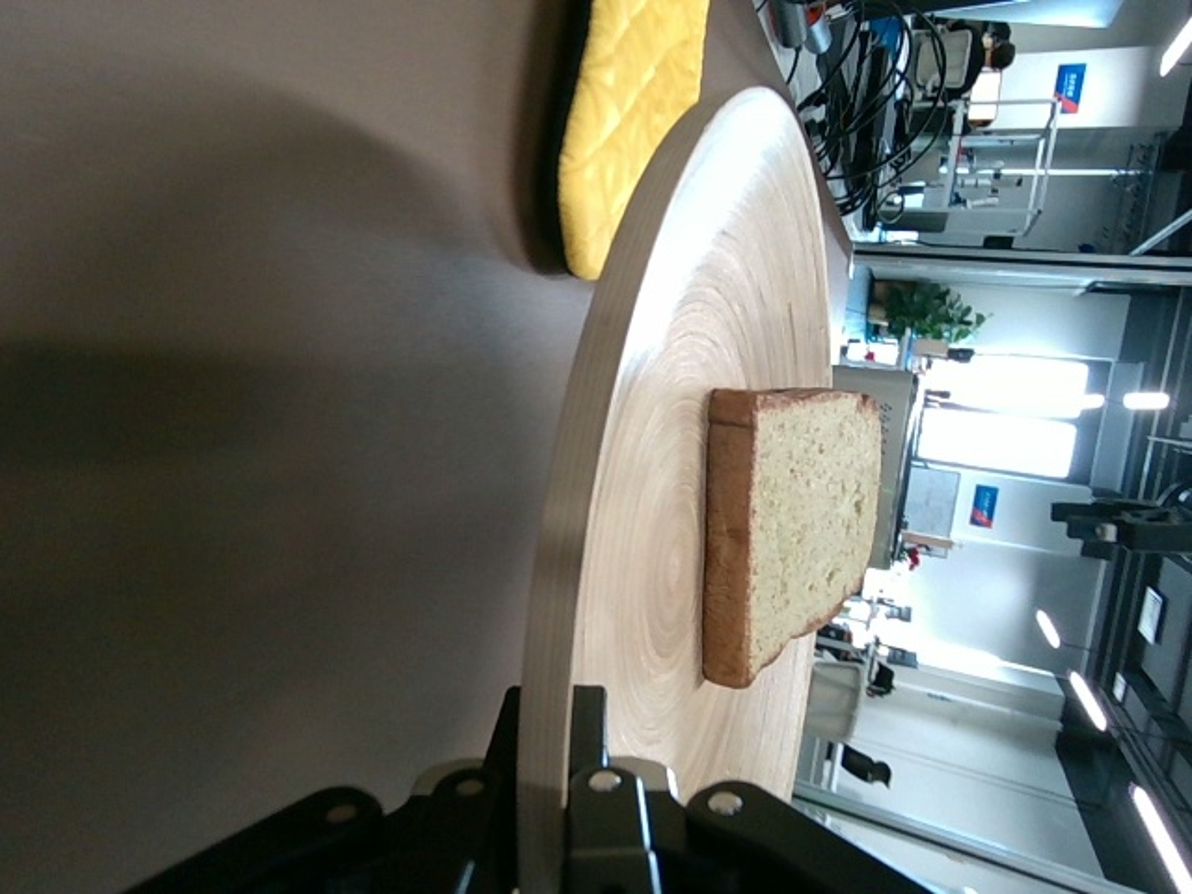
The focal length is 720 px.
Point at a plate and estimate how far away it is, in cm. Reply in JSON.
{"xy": [671, 466], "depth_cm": 22.9}
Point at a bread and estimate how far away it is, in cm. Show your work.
Location: (792, 531)
Edges: (788, 641), (795, 389)
Apparent span = √((795 - 788)² + (641 - 389)²) = 252 px
True span ≈ 9.4 cm
Depth = focal length × true span / apparent span = 720 × 9.4 / 252 = 26.9 cm
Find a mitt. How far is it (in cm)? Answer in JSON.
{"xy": [624, 112], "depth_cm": 36.1}
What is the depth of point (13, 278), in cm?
15.8
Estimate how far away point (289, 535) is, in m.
0.241
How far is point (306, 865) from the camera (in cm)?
10.1
